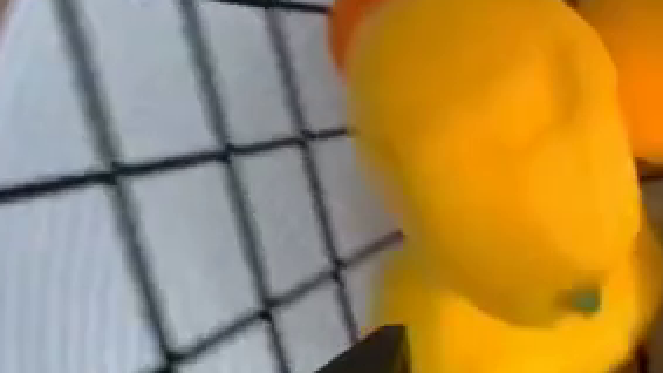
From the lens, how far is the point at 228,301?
0.22m

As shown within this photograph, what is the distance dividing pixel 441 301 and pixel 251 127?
8.3 cm

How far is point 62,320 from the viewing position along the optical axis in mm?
231

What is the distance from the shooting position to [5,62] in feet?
0.74

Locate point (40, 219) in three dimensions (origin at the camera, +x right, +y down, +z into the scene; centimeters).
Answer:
(-7.6, 0.9, 22.9)

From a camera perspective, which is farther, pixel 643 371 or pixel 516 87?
pixel 643 371

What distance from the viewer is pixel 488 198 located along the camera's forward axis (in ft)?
0.40

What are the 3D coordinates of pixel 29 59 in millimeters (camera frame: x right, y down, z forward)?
(-76, -33, 224)

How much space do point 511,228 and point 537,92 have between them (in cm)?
2.2

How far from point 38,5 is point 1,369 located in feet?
0.33

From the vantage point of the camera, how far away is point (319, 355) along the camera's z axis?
21.4 centimetres

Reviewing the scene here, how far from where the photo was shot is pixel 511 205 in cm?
12.1

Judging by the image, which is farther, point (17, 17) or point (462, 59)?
point (17, 17)

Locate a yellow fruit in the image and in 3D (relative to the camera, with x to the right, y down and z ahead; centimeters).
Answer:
[495,130], at (2.6, -0.9, 12.1)

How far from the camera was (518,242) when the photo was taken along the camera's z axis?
12.2cm

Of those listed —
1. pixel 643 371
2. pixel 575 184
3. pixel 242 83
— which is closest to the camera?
pixel 575 184

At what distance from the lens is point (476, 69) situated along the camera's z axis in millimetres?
122

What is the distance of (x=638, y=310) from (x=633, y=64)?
54 millimetres
